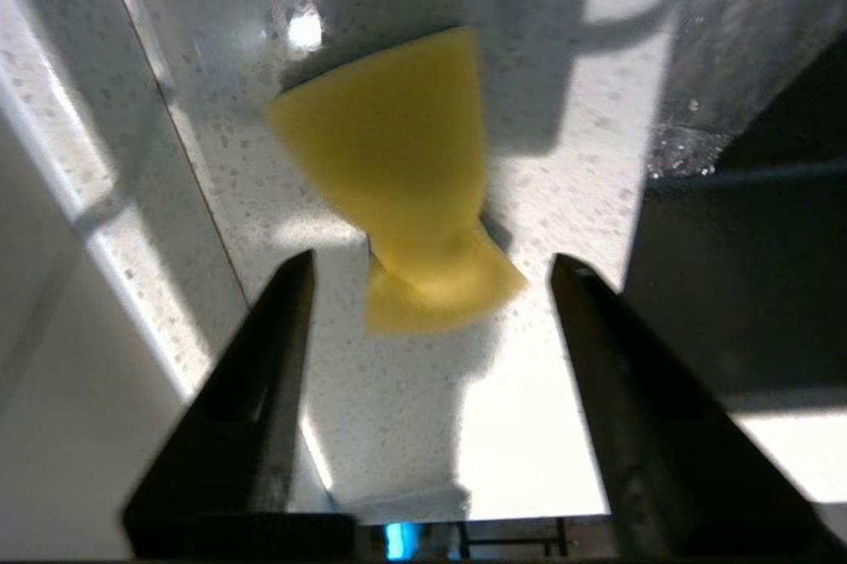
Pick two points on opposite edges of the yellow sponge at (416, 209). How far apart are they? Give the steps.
True span ≈ 9.9 cm
Endpoints: (365, 57), (456, 327)
Span in pixels = √((456 − 365)² + (327 − 57)²) = 285 px
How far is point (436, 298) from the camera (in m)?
0.191
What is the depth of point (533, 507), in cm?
33.5
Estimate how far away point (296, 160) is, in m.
0.167
